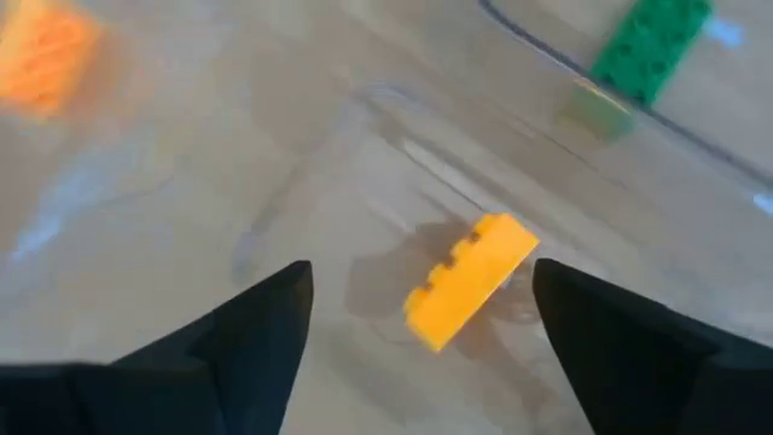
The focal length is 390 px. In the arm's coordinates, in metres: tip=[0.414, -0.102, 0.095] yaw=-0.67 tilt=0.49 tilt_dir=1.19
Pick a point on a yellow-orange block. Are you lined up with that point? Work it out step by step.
Yellow-orange block: pixel (470, 280)
Spot straight below the gripper: (434, 269)
Gap right in the picture ≈ 0.015 m
Gap up in the picture ≈ -0.003 m
Picture right, in the arm's axes = (cos(yaw), sin(yaw)) = (cos(-0.67), sin(-0.67)) = (0.784, -0.621)
Picture up, in the arm's axes = (-sin(yaw), cos(yaw)) = (0.621, 0.784)
Move = gap right · picture right + gap up · picture up = 0.015 · (0.784, -0.621) + (-0.003) · (0.621, 0.784) = (0.010, -0.012) m
Goal = tip + move = (0.414, -0.102) + (0.010, -0.012) = (0.424, -0.114) m
Length of the move = √(0.010² + (-0.012)²) = 0.016 m
Lined up (within 0.02 m)? 0.016 < 0.02, so yes
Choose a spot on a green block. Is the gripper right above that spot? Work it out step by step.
Green block: pixel (654, 48)
Spot straight below the gripper: (434, 269)
Gap right in the picture ≈ 0.112 m
Gap up in the picture ≈ 0.109 m
Picture right, in the arm's axes = (cos(yaw), sin(yaw)) = (cos(-0.67), sin(-0.67)) = (0.784, -0.621)
Picture up, in the arm's axes = (-sin(yaw), cos(yaw)) = (0.621, 0.784)
Move = gap right · picture right + gap up · picture up = 0.112 · (0.784, -0.621) + 0.109 · (0.621, 0.784) = (0.155, 0.016) m
Goal = tip + move = (0.414, -0.102) + (0.155, 0.016) = (0.569, -0.086) m
Length of the move = √(0.155² + 0.016²) = 0.156 m
Lined up (within 0.02 m)? 0.156 ≥ 0.02, so no
